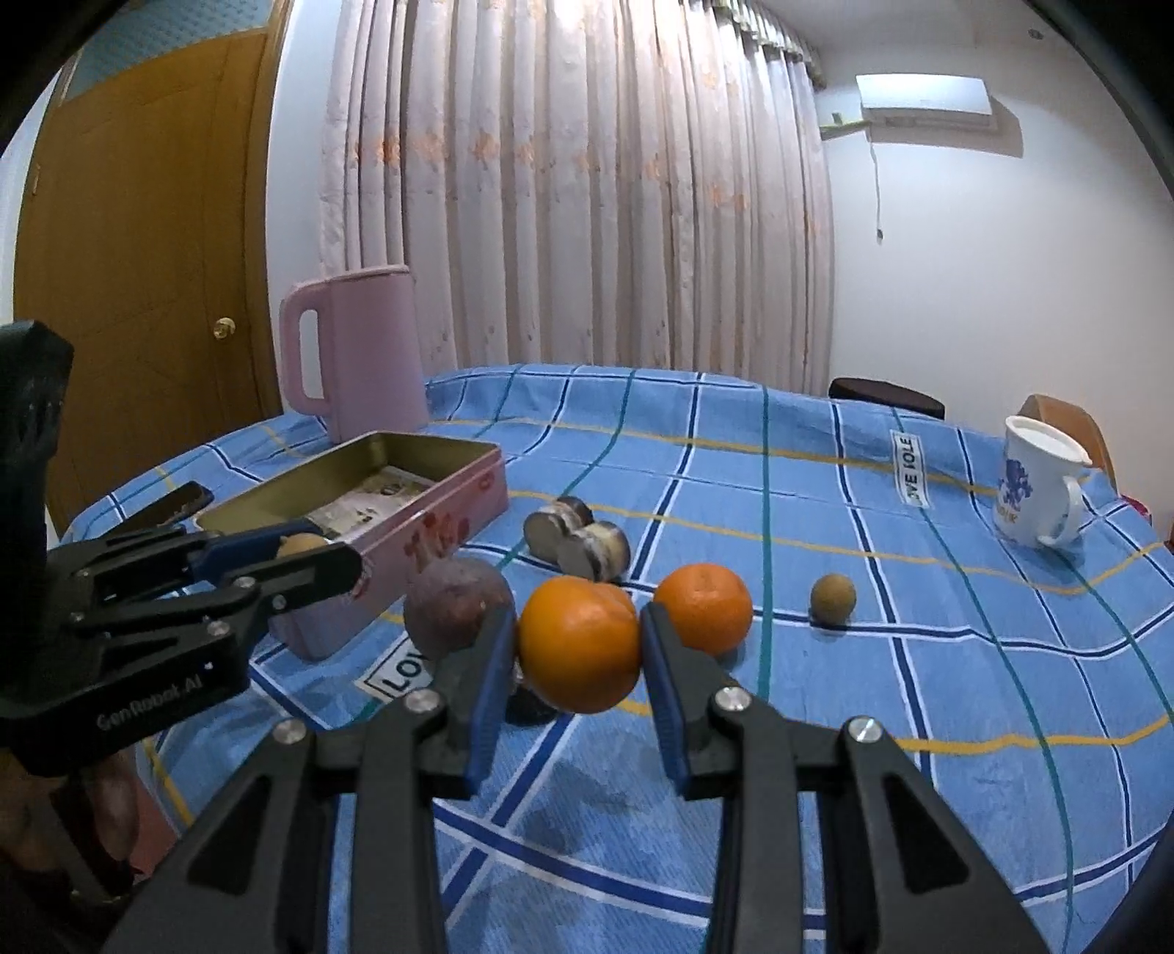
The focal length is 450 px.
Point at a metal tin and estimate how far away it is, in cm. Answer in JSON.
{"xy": [596, 551], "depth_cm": 23.5}
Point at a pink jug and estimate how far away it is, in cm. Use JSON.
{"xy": [368, 346], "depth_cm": 47.2}
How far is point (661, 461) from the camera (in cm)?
41.6
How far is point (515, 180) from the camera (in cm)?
106.0
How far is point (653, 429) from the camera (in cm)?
46.7
